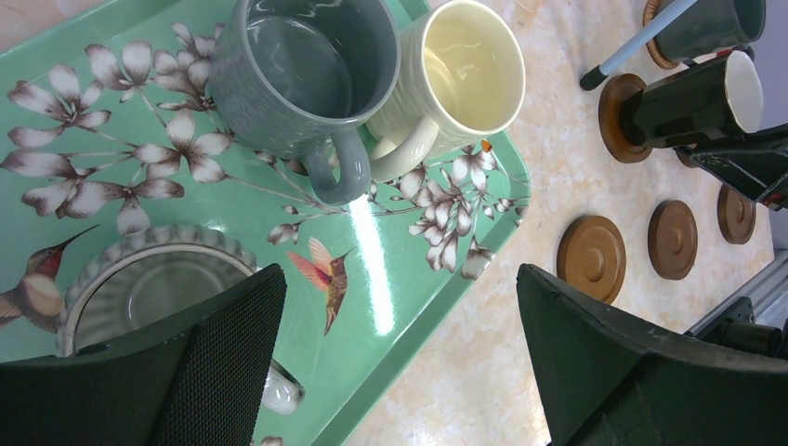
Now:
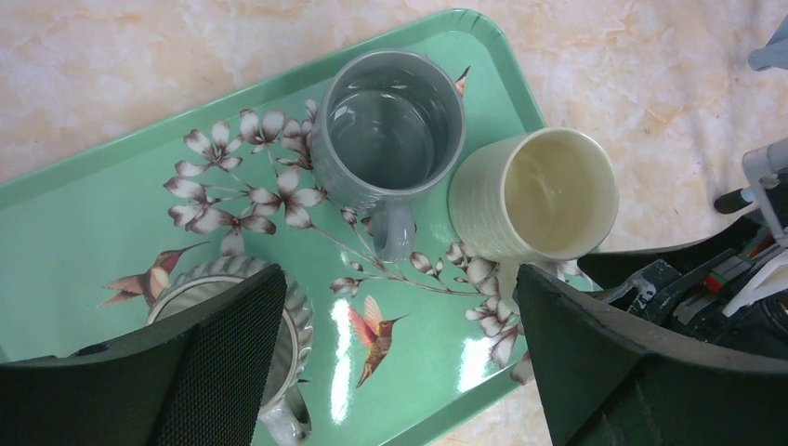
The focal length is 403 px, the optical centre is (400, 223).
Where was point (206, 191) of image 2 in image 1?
[72, 162]
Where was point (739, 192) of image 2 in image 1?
[597, 70]
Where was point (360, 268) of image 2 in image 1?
[294, 211]
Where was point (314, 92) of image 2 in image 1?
[179, 15]
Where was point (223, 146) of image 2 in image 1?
[75, 98]
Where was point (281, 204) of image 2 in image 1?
[181, 159]
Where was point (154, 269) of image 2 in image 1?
[29, 279]
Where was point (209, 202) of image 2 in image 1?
[81, 174]
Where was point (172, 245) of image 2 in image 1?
[45, 241]
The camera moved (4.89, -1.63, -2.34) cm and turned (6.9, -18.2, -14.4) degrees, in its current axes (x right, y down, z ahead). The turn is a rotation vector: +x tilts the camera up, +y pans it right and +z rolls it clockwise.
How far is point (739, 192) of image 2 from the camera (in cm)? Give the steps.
Same point in image 1: (597, 70)
Lens distortion: small
With the camera's turn undone = (597, 70) rotated by (-6.9, 18.2, 14.4) degrees = (817, 174)
Parallax in x = 817 − 739 = 78 px
Pixels from centre = 817 − 400 = 417 px
Depth = (focal length × move right − pixels from centre × move ahead) ÷ parallax = (403 × 4.89 − 417 × (-2.34)) ÷ 78 = (1970.67 − (-975.78)) ÷ 78 = 2946.45 ÷ 78 = 37.8 cm
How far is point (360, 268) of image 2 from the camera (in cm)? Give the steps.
Same point in image 1: (294, 211)
Lens distortion: small
With the camera's turn undone = (294, 211) rotated by (-6.9, 18.2, 14.4) degrees = (423, 250)
Parallax in x = 423 − 360 = 63 px
Pixels from centre = 423 − 400 = 23 px
Depth = (focal length × move right − pixels from centre × move ahead) ÷ parallax = (403 × 4.89 − 23 × (-2.34)) ÷ 63 = (1970.67 − (-53.82)) ÷ 63 = 2024.49 ÷ 63 = 32.1 cm
